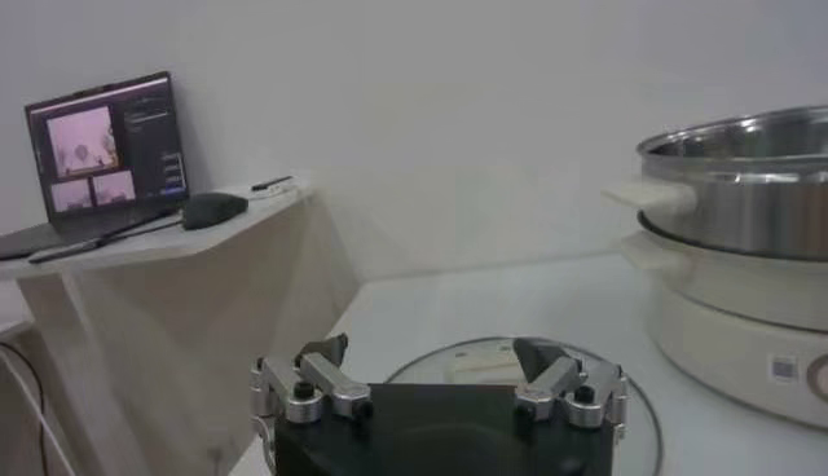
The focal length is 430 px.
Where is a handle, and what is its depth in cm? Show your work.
Location: (660, 197)
Opposite edges: (607, 188), (697, 203)
Size in pixels = sqrt((697 - 607)**2 + (203 - 188)**2) = 91 px
Actual size ~ 7.7 cm
Depth = focal length * actual size / size in pixels = 430 * 7.7 / 91 = 36.4 cm
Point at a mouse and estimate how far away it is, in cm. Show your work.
Location: (214, 207)
Opposite edges: (183, 214), (247, 201)
Size in pixels = sqrt((247 - 183)**2 + (214 - 201)**2) = 65 px
Actual size ~ 8.9 cm
Depth = focal length * actual size / size in pixels = 430 * 8.9 / 65 = 58.9 cm
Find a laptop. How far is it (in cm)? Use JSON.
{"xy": [105, 129], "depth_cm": 82.7}
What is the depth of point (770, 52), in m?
0.603
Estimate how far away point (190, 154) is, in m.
0.834
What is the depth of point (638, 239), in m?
0.424
